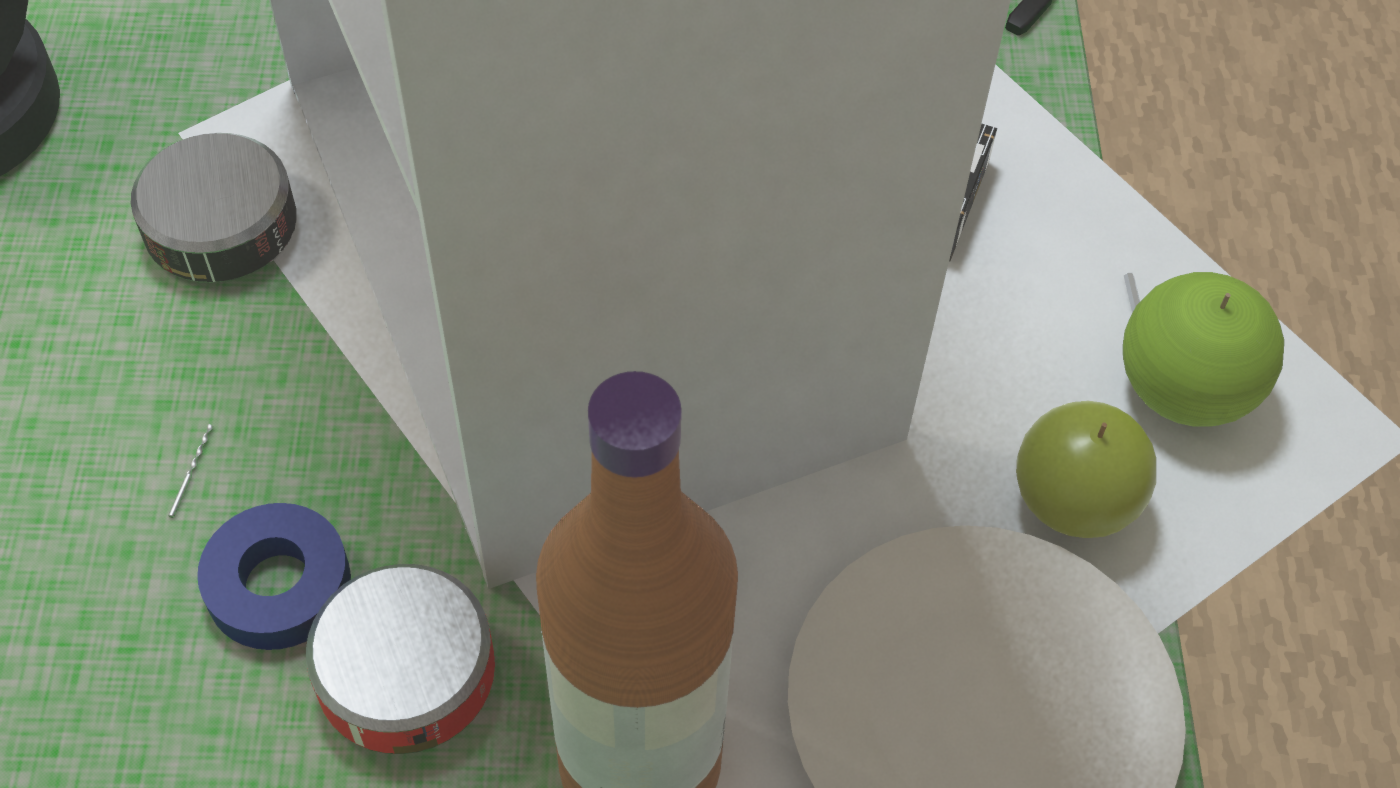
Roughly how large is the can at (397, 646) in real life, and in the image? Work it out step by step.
Physical size ~ 8.8 cm
Opposite edges: (378, 568), (423, 750)
Size in pixels = sqrt((423 - 378)**2 + (750 - 568)**2) = 187 px
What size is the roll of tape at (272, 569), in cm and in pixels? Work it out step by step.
Physical size ~ 7.3 cm
Opposite edges: (226, 635), (314, 511)
Size in pixels = sqrt((314 - 226)**2 + (635 - 511)**2) = 152 px
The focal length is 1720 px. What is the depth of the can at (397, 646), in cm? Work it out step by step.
Distance = focal length * physical size / size in pixels = 1720 * 8.8 / 187 = 80.9 cm
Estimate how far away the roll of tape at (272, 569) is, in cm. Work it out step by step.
Distance = focal length * physical size / size in pixels = 1720 * 7.3 / 152 = 82.6 cm
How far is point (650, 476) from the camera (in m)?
0.560
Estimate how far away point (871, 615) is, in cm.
83.4
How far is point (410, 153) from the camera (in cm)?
58.2
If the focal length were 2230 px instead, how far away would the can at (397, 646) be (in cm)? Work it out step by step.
Distance = focal length * physical size / size in pixels = 2230 * 8.8 / 187 = 104.9 cm
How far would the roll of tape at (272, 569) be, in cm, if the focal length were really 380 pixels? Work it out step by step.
Distance = focal length * physical size / size in pixels = 380 * 7.3 / 152 = 18.2 cm
